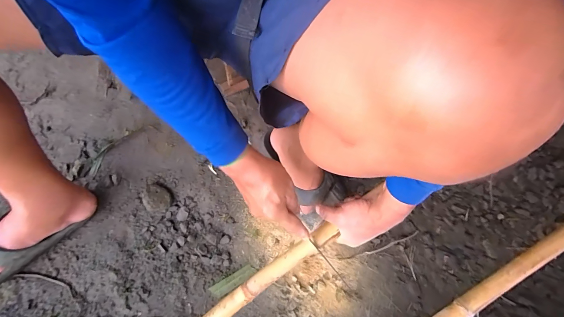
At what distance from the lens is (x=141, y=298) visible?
56.1cm

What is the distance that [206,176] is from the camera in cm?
63.4

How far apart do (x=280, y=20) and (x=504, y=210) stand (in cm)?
66.8

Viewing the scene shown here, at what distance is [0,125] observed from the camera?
1.284 feet

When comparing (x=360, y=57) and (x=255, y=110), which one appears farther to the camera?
(x=255, y=110)

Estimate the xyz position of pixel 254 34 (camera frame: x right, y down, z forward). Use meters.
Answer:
(-0.029, -0.131, 0.297)

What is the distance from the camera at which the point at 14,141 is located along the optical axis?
16.15 inches

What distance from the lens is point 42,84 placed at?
658 mm

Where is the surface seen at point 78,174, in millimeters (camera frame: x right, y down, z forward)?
(-449, 35, 613)

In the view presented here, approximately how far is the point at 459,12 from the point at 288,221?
1.103 ft

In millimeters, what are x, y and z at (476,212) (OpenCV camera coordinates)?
(432, 120, 646)

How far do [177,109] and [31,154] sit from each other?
30.9 centimetres

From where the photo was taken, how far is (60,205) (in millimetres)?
504

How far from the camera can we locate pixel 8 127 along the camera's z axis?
1.319ft

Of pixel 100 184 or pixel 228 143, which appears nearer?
pixel 228 143

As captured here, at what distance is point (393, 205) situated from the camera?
407mm

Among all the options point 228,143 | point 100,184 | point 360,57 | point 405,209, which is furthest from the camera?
point 100,184

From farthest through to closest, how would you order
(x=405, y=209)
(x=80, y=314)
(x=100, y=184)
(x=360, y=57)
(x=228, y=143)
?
(x=100, y=184), (x=80, y=314), (x=405, y=209), (x=228, y=143), (x=360, y=57)

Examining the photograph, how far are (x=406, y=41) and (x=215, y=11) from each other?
0.267 meters

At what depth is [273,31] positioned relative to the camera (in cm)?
27.9

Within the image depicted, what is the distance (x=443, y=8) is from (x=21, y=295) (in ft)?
2.569

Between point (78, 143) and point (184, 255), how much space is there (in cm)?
35.3

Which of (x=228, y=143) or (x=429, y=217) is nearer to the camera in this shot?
(x=228, y=143)
